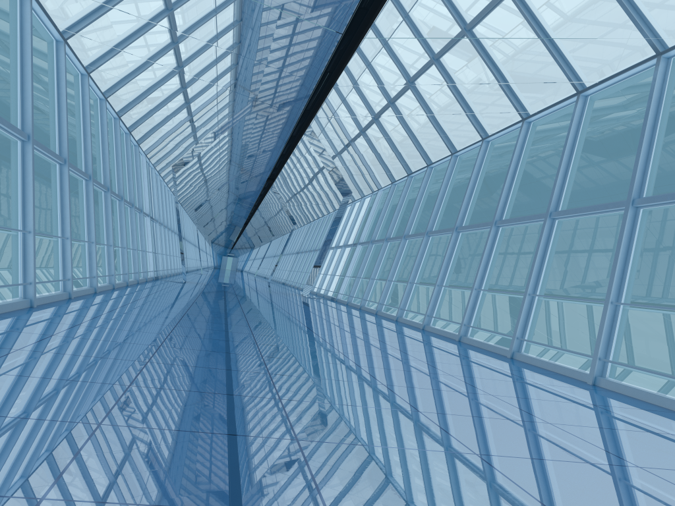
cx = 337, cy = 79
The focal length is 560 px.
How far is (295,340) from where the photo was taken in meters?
7.35

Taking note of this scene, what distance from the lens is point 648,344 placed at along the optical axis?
36961mm

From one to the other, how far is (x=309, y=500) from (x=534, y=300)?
7.48m

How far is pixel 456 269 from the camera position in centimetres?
3049

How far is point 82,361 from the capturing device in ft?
14.1

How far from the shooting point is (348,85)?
8521mm

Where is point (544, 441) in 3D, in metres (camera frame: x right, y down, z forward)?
(1.33, 2.33, 3.59)

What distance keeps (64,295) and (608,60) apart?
9.30 meters

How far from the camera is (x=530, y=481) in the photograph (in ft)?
8.99

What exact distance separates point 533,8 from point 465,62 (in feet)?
5.88

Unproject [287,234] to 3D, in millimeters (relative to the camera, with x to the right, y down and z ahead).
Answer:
(-5054, 15821, 56679)

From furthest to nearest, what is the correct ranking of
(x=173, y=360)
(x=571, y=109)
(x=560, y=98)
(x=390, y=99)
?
1. (x=571, y=109)
2. (x=560, y=98)
3. (x=390, y=99)
4. (x=173, y=360)

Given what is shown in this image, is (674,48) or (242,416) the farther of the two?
(674,48)

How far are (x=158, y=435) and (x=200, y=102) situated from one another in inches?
364

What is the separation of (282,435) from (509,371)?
485 centimetres

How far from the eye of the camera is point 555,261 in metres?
35.1

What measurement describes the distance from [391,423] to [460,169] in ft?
110

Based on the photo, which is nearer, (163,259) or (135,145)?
(135,145)

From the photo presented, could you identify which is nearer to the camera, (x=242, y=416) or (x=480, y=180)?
(x=242, y=416)

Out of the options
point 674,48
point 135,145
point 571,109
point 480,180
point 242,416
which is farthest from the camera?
point 571,109

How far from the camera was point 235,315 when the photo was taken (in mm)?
9852

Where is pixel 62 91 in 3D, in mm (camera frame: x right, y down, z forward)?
(-5089, 223, 10319)

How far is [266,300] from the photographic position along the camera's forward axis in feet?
52.0
